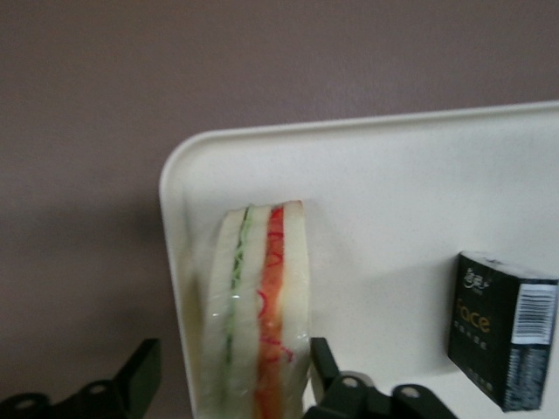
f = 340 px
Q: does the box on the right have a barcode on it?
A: yes, there's a barcode on its side.
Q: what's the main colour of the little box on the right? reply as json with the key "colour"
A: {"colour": "black"}
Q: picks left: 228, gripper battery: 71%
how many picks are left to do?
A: there are 228 picks left.
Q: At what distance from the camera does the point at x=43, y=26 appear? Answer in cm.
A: roughly 18.9 cm
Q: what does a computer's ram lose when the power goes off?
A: the data stored in it
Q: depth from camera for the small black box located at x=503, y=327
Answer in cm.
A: roughly 17.7 cm
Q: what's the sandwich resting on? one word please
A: tray
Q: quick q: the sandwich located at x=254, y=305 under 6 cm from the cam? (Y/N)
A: N
